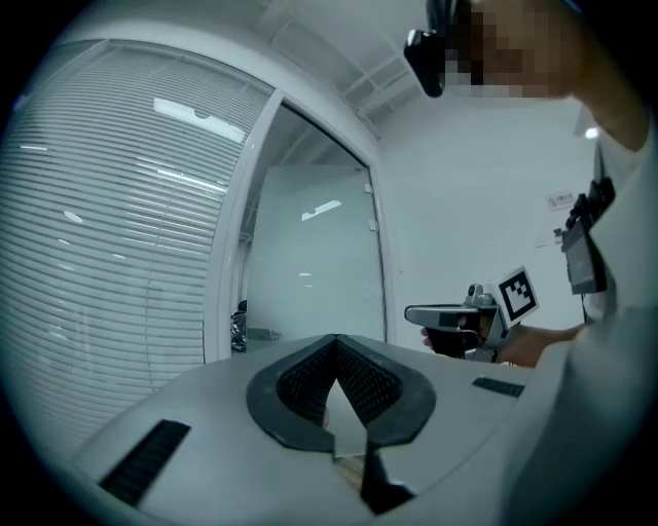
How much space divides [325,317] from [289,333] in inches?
6.39

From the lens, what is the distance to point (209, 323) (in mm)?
310

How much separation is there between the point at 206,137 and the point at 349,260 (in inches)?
29.48

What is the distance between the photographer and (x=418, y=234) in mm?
1011

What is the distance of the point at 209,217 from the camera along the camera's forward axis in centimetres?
34.7

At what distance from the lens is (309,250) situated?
1.980ft

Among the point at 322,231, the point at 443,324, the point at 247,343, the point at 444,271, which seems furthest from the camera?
the point at 444,271

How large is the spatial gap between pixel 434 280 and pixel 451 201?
572 millimetres

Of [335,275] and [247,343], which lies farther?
[335,275]

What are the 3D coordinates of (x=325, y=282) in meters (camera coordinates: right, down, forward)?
(-0.020, 0.084, 0.627)

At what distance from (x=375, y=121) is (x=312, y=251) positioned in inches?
80.43

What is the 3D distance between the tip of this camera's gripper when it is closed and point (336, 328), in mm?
560

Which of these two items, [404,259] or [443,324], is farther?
[404,259]

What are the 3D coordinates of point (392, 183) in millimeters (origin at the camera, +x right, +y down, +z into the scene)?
(545, -690, 1230)

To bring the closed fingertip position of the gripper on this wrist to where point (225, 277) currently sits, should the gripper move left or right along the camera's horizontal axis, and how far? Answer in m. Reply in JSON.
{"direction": "left", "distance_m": 0.279}

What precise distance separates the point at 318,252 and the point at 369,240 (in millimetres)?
402

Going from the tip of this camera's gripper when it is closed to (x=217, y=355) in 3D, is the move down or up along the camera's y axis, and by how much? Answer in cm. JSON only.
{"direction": "down", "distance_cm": 18.4}

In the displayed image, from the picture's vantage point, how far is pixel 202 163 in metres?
0.331

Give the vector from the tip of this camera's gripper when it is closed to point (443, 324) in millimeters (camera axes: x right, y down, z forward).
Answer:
(161, 40, 83)

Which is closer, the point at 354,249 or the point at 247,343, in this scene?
the point at 247,343

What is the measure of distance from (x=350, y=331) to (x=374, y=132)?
6.244 ft

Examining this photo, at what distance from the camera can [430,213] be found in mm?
978

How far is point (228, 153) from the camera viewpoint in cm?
39.0

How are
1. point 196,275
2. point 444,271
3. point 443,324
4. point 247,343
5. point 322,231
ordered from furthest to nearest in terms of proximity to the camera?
point 444,271 → point 322,231 → point 247,343 → point 196,275 → point 443,324

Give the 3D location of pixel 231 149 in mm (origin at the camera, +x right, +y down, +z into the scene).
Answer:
(-325, -372, 397)

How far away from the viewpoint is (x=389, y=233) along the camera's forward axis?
1010 mm

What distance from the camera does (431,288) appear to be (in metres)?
0.889
